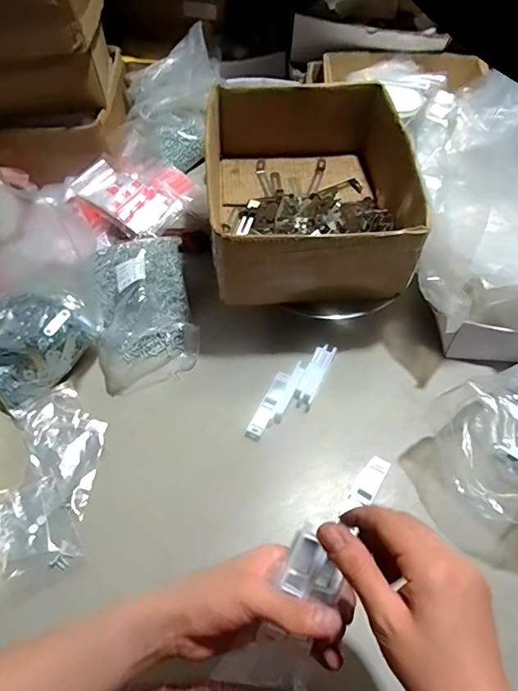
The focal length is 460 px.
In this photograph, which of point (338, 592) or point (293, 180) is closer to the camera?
point (338, 592)

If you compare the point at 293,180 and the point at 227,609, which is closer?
the point at 227,609

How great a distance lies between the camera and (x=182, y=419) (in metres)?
0.589

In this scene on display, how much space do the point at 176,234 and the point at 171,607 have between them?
567mm

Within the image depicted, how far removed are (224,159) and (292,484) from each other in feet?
1.681

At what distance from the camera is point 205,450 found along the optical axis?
1.865ft

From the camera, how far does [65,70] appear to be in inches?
26.67

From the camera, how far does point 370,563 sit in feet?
0.941

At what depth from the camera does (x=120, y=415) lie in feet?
1.927

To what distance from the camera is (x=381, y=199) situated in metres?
0.673

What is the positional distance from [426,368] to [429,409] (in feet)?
0.203

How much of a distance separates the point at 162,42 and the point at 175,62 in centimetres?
13.4

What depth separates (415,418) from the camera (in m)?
0.591

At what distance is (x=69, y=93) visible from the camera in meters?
0.707

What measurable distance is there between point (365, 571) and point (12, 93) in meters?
0.794

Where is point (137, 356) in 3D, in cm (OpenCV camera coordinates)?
(-16.8, 1.5, 63.3)

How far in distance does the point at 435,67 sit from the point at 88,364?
2.620ft

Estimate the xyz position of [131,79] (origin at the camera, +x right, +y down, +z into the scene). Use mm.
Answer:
(-228, -475, 819)

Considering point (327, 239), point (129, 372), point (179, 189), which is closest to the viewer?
point (327, 239)

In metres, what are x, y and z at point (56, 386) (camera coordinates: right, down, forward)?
(-0.264, 0.054, 0.600)

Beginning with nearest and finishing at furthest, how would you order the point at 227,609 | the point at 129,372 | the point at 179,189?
the point at 227,609
the point at 129,372
the point at 179,189

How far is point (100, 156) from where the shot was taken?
764 millimetres
